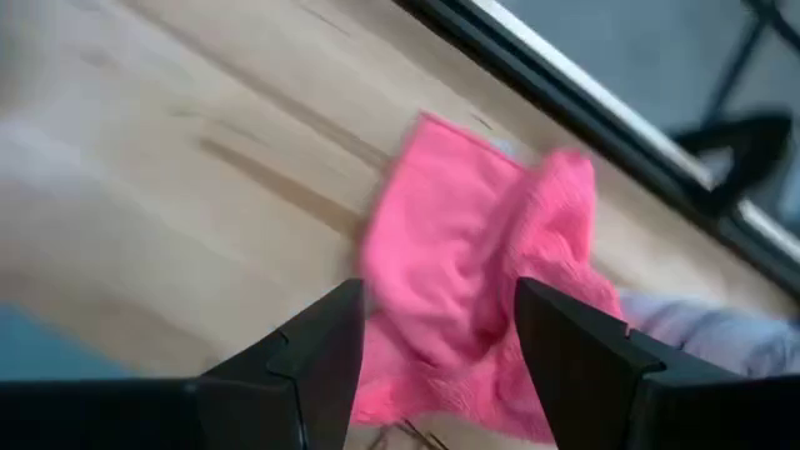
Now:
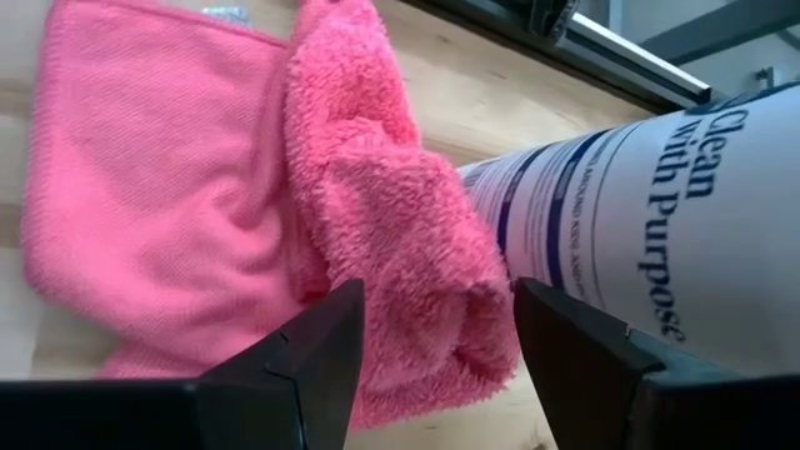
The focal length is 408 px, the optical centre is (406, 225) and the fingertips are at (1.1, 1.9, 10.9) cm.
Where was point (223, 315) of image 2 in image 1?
[434, 322]
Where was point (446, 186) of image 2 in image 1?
[610, 304]
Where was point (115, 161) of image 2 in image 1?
[415, 213]
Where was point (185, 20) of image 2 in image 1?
[480, 145]
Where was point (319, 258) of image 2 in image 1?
[500, 312]
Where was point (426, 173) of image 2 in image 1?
[596, 287]
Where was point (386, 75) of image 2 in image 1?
[585, 214]
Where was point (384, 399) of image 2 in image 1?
[516, 417]
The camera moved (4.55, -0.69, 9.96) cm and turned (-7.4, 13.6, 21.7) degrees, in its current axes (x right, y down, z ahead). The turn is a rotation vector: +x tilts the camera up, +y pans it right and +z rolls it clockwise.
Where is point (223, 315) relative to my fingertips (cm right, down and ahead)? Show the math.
Match in image 1: (434, 322)
Lens distortion: small
Without the rotation = (434, 322) rotated by (7.4, -13.6, -21.7) degrees = (363, 270)
Parallax in x = 363 - 223 = 140 px
Pixels from centre = 363 - 406 = -43 px
Depth = (focal length * move right - pixels from centre * move ahead) / parallax = (408 * 4.55 - (-43) * 9.96) / 140 = (1856.4 - (-428.28)) / 140 = 2284.68 / 140 = 16.3 cm
Right of the camera = (x - centre x) * depth / focal length = (223 - 406) * 16.3 / 408 = -7.3 cm
Down from the camera = (y - centre y) * depth / focal length = (315 - 225) * 16.3 / 408 = 3.6 cm
From the fingertips = (right, down, depth) - fingertips = (-7.3, 3.6, 16.3) - (1.1, 1.9, 10.9) = (-8.4, 1.7, 5.4) cm
Would closing now pinch that exact spot? no
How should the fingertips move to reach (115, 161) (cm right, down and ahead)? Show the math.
Match in image 1: (415, 213)
Lens distortion: small
Without the rotation = (415, 213) rotated by (7.4, -13.6, -21.7) degrees = (303, 176)
Parallax in x = 303 - 115 = 188 px
Pixels from centre = 303 - 406 = -103 px
Depth = (focal length * move right - pixels from centre * move ahead) / parallax = (408 * 4.55 - (-103) * 9.96) / 188 = (1856.4 - (-1025.88)) / 188 = 2882.28 / 188 = 15.3 cm
Right of the camera = (x - centre x) * depth / focal length = (115 - 406) * 15.3 / 408 = -10.9 cm
Down from the camera = (y - centre y) * depth / focal length = (161 - 225) * 15.3 / 408 = -2.4 cm
From the fingertips = (right, down, depth) - fingertips = (-10.9, -2.4, 15.3) - (1.1, 1.9, 10.9) = (-12.0, -4.3, 4.4) cm
Would closing now pinch that exact spot? no
